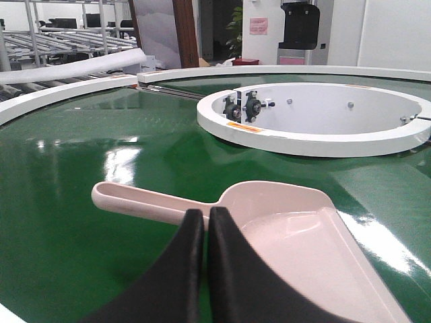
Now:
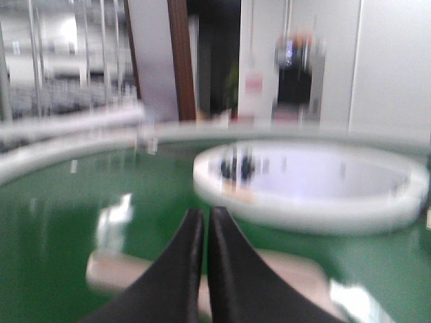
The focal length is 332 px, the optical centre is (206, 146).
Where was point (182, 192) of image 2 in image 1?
[187, 130]
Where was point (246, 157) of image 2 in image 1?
[251, 97]
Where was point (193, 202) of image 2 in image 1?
[198, 138]
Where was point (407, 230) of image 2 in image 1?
[415, 157]
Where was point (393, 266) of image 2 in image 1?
[401, 188]
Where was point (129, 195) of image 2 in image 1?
[133, 133]
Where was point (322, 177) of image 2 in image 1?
[329, 115]
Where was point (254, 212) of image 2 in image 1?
[260, 145]
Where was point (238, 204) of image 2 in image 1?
[243, 137]
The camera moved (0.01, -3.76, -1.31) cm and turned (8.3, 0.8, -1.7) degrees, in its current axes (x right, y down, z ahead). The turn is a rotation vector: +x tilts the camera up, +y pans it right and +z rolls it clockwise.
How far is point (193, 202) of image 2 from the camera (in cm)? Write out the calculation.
In image 1: (198, 138)
Lens distortion: small
With the camera's turn undone = (198, 138) rotated by (-8.3, -0.8, 1.7) degrees = (193, 186)
Disparity in y = 186 - 202 = -16 px
Pixels from centre = 186 - 146 = 40 px
Depth = (focal length * move down - pixels from centre * move ahead) / disparity = (332 * (-3.76) - 40 * (-1.31)) / (-16) = (-1248.32 - (-52.4)) / (-16) = -1195.92 / (-16) = 74.7 cm
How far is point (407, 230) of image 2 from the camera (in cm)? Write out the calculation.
In image 1: (415, 157)
Lens distortion: small
With the camera's turn undone = (415, 157) rotated by (-8.3, -0.8, 1.7) degrees = (411, 212)
Disparity in y = 212 - 230 = -18 px
Pixels from centre = 212 - 146 = 66 px
Depth = (focal length * move down - pixels from centre * move ahead) / disparity = (332 * (-3.76) - 66 * (-1.31)) / (-18) = (-1248.32 - (-86.46)) / (-18) = -1161.86 / (-18) = 64.5 cm
